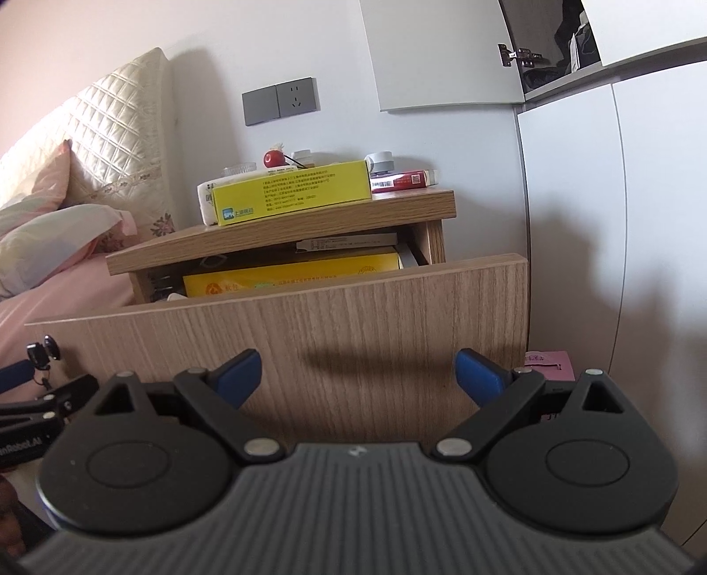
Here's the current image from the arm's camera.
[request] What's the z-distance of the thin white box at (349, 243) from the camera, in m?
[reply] ~0.408 m
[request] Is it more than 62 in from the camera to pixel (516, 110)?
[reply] no
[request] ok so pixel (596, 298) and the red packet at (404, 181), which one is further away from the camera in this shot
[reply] pixel (596, 298)
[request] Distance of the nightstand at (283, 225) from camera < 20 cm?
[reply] no
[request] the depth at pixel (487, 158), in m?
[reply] ~0.688 m
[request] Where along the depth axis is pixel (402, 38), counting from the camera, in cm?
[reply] ~59.3 cm
